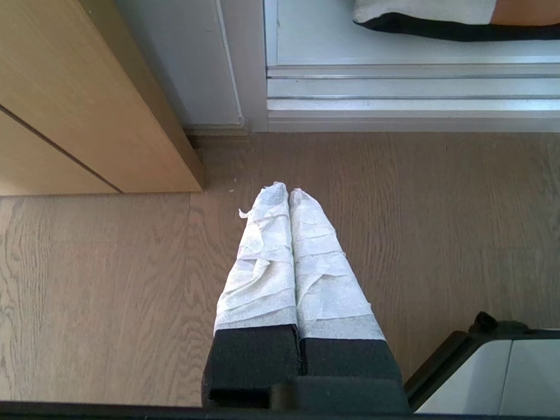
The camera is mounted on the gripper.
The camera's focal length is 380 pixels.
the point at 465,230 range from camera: 73.9 centimeters
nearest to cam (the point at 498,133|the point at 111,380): the point at 111,380
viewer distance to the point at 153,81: 41.1 centimeters
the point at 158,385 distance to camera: 65.1 centimeters
